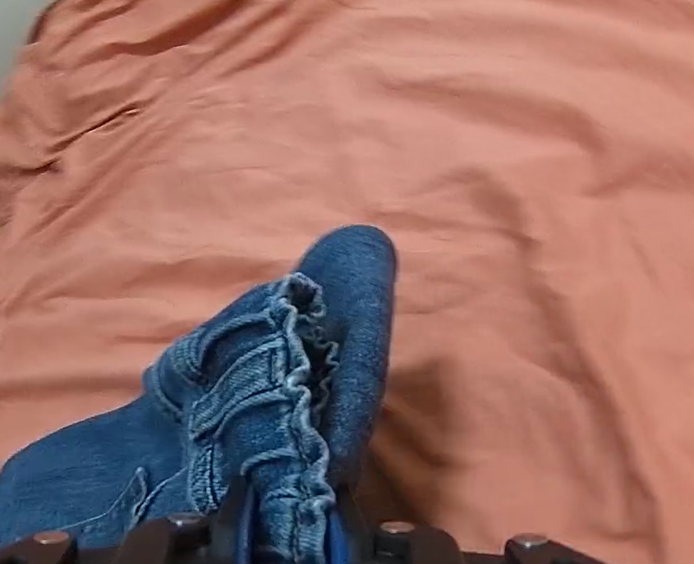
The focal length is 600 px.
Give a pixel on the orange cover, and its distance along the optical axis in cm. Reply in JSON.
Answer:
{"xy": [627, 124], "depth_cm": 28.7}

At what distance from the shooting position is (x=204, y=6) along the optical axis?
79.1 cm

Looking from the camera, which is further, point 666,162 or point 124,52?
point 124,52

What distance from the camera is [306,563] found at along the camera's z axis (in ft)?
0.361

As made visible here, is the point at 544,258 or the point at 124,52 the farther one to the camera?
the point at 124,52

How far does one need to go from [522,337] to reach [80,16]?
936 mm

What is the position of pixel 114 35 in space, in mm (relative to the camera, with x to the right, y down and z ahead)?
(-350, -393, 851)

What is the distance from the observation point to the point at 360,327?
0.150 meters

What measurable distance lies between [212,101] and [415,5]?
0.253m

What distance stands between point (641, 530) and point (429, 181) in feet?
0.765

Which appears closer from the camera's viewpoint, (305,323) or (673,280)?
(305,323)

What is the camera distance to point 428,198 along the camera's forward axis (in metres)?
0.348

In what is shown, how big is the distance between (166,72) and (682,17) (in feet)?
2.275

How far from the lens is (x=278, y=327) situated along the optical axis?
0.141 metres

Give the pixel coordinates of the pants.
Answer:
[102,478]

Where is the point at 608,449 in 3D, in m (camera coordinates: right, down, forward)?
(0.098, 0.059, 0.206)

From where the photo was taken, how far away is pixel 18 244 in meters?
0.788

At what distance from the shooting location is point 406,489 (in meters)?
0.250

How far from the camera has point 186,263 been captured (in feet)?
1.508
